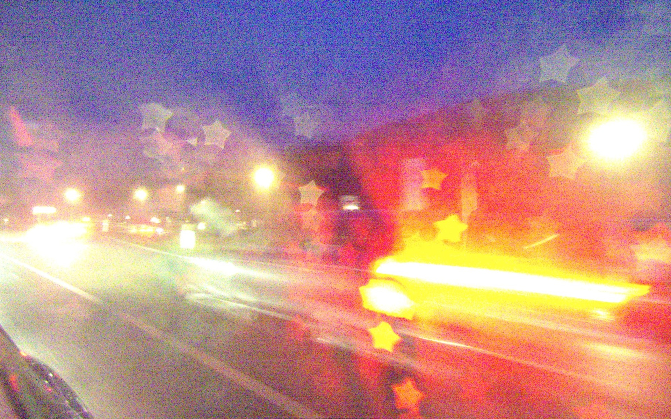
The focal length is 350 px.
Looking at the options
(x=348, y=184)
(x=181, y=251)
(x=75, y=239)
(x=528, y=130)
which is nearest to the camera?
(x=181, y=251)

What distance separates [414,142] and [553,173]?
4792 cm

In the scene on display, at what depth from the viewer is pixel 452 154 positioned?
7020cm

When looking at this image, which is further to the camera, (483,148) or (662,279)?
(483,148)

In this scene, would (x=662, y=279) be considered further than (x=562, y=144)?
No

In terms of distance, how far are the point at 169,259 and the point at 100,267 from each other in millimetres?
2196

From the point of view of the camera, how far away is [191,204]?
2771 inches

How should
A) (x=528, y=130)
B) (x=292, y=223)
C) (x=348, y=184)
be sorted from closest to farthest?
(x=348, y=184) < (x=292, y=223) < (x=528, y=130)

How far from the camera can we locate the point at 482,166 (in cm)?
284

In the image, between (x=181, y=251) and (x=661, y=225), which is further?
(x=661, y=225)

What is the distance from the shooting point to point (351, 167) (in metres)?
42.9

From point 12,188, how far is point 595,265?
92785 millimetres

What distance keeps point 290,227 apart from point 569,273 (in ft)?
171

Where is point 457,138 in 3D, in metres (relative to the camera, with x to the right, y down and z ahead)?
(26.34, -13.99, 71.88)

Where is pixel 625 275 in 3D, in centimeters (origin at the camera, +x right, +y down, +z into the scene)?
(180, 40, 213)

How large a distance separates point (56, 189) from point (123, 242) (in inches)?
1417

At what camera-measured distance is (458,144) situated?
73.4 m

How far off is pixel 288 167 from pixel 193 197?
1095 inches

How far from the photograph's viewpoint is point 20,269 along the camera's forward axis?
34.1ft

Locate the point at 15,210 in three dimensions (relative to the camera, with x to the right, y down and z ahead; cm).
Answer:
(-6144, 30, 6812)

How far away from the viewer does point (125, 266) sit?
35.0ft

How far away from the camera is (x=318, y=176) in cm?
4867

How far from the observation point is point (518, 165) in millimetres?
73143
